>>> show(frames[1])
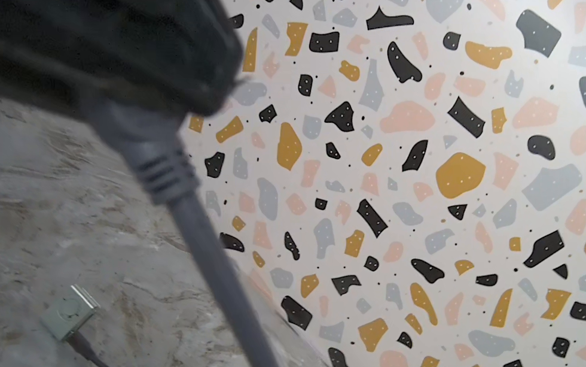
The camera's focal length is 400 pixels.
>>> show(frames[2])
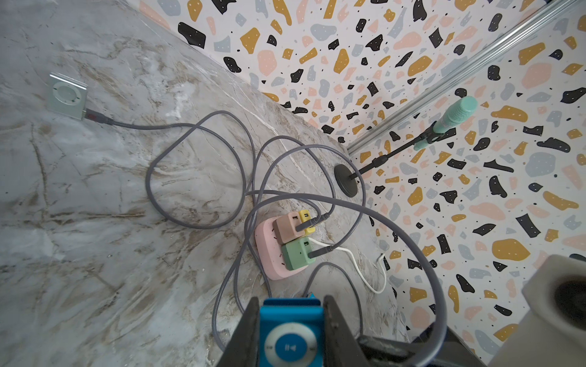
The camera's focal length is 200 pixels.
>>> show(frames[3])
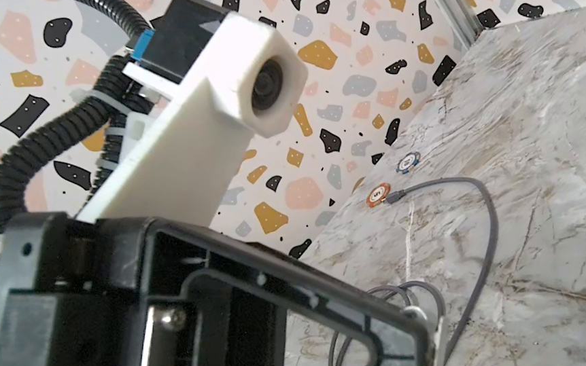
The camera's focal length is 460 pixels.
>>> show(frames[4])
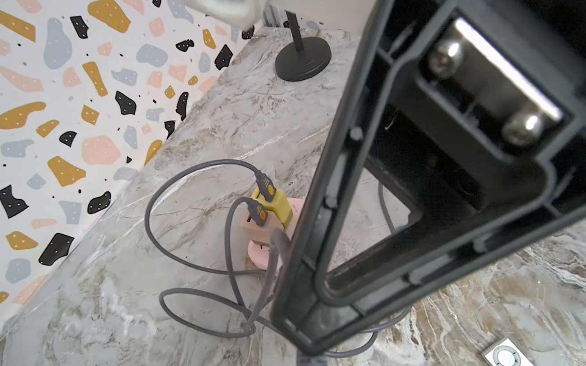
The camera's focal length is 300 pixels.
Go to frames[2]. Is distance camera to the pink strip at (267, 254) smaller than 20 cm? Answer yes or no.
No

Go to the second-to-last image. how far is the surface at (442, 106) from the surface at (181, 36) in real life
About 56.7 cm

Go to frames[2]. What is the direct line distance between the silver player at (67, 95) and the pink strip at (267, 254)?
About 30.7 cm

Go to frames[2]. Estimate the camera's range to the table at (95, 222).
About 22.2 cm

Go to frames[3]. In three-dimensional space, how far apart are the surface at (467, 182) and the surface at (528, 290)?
About 17.9 cm

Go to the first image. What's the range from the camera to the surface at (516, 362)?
About 50.1 cm

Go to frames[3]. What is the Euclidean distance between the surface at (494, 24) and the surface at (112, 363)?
About 81.7 cm

